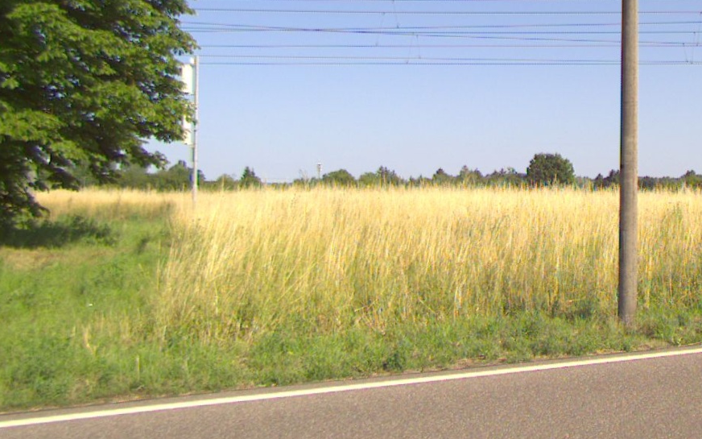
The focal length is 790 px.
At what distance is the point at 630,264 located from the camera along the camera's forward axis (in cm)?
994

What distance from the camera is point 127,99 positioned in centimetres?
1294

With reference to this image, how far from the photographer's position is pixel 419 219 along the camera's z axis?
37.7 ft

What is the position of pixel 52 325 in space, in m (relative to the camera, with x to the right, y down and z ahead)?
(-2.70, 0.94, 8.19)

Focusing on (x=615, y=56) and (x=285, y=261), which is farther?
(x=285, y=261)

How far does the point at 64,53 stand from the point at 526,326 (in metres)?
8.61

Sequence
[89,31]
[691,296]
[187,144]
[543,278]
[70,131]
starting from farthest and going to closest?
1. [187,144]
2. [70,131]
3. [89,31]
4. [543,278]
5. [691,296]

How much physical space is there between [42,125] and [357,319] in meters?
6.36

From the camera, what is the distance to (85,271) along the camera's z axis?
10245 millimetres

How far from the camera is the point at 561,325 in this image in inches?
306

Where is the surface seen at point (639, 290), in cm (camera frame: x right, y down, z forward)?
(356, 86, 939)

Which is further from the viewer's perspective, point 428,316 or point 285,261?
point 285,261

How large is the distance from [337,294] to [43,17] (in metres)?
5.95

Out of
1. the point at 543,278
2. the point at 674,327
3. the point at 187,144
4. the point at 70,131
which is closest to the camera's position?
the point at 674,327

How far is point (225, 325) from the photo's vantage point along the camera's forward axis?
8265 mm

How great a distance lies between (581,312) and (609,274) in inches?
69.2

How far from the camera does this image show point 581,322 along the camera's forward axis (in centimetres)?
801

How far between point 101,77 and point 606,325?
346 inches

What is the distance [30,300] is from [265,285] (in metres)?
2.59

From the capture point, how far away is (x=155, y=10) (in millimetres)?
14296

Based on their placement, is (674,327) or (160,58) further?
(160,58)

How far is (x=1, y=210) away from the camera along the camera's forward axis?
14388mm

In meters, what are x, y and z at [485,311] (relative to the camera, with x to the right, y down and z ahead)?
(1.44, 0.95, 8.39)
